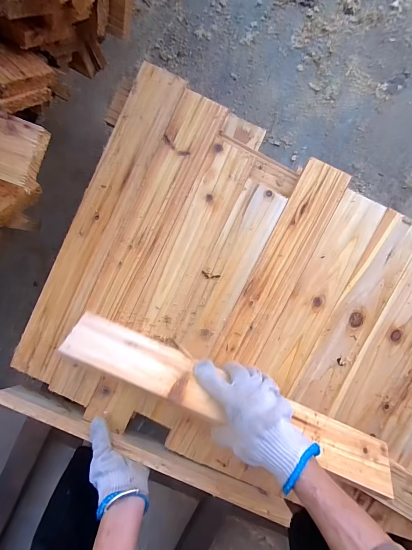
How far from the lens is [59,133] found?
675mm

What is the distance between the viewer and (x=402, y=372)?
1.674 feet

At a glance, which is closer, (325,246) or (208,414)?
(208,414)

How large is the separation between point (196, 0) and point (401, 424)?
1007 millimetres

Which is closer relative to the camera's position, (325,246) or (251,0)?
(325,246)

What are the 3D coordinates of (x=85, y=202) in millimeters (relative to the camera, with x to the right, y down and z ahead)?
(-185, -111, 440)

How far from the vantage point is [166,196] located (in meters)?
0.44

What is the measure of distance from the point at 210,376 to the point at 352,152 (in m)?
0.64

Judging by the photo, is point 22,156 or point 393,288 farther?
point 393,288

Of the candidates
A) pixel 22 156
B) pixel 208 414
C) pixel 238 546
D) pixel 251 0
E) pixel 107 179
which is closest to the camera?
pixel 22 156

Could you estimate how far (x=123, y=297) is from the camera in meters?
0.46

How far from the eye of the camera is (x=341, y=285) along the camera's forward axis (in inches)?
17.91

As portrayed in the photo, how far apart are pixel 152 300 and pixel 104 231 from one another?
12.9cm

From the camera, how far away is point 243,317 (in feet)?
1.50

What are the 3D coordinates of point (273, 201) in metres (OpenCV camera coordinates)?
(0.104, -0.114, 0.443)

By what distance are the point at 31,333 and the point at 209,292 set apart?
29.3cm

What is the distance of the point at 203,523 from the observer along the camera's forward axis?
692 millimetres

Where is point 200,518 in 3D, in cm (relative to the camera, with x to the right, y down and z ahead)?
(-1.4, 59.1, 69.3)

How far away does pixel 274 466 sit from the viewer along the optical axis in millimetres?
335

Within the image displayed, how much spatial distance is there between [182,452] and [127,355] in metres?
0.20

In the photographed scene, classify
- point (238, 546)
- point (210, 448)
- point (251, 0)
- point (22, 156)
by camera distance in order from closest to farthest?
point (22, 156)
point (210, 448)
point (251, 0)
point (238, 546)

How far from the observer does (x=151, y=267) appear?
450mm

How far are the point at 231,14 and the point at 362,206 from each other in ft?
1.93
